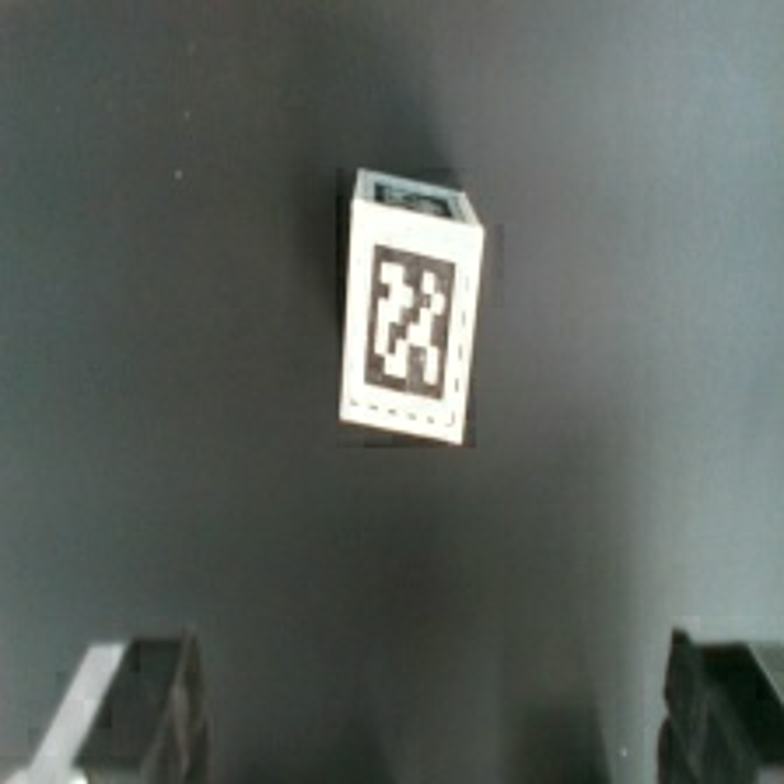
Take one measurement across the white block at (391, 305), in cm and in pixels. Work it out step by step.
Actual size ≈ 3.0 cm
Opposite edges: (347, 301), (472, 313)
Apparent size = √((472 - 347)² + (313 - 301)²) = 126 px
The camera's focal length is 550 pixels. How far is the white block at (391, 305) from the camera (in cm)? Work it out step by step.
Distance = focal length × actual size / apparent size = 550 × 3.0 / 126 = 13.1 cm
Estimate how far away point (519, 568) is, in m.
0.179
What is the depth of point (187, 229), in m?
0.155
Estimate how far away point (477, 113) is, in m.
0.152
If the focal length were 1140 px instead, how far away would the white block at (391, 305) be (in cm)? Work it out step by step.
Distance = focal length × actual size / apparent size = 1140 × 3.0 / 126 = 27.1 cm
